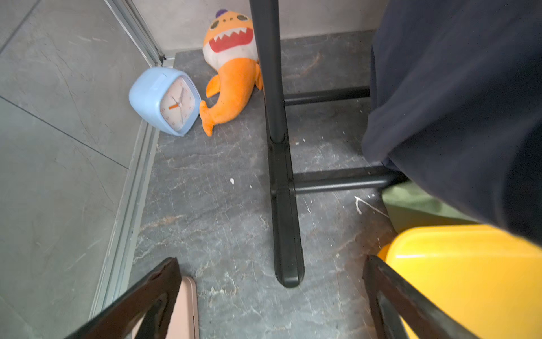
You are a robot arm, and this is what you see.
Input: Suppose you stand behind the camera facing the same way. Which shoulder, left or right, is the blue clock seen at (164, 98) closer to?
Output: Left.
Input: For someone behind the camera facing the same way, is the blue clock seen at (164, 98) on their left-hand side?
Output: Yes.
